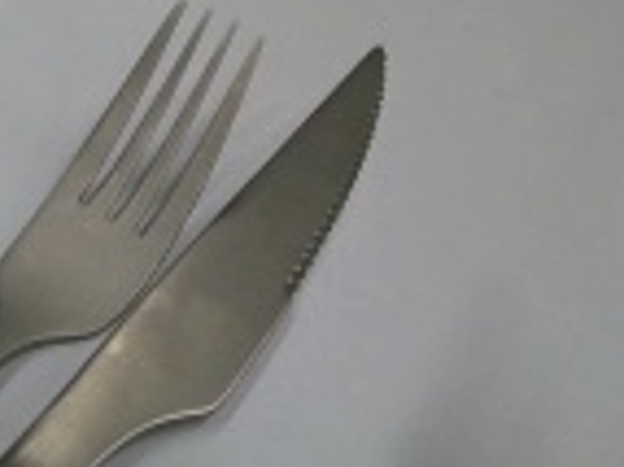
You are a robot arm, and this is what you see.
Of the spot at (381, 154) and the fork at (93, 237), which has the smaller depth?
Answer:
The fork at (93, 237).
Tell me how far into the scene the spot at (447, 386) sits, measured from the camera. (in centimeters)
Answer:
15.8cm.
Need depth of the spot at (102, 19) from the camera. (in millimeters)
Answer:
200mm.
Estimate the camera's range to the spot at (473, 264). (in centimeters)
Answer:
17.6cm.
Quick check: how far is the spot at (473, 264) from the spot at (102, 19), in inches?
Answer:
3.7in.
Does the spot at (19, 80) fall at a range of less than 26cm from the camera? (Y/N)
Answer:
Y.
